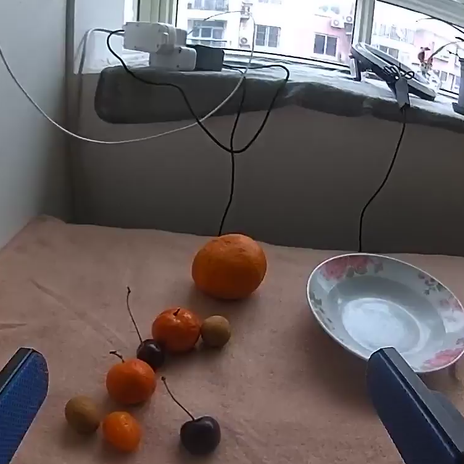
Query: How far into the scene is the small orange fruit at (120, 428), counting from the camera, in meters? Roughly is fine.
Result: 0.22 meters
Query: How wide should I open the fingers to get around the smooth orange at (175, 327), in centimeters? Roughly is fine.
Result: 4 centimeters
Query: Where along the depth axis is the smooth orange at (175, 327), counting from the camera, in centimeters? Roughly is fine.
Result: 31 centimeters
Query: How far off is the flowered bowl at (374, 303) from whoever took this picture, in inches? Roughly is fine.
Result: 15 inches
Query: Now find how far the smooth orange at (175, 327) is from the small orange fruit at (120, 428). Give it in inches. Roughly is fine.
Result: 4 inches
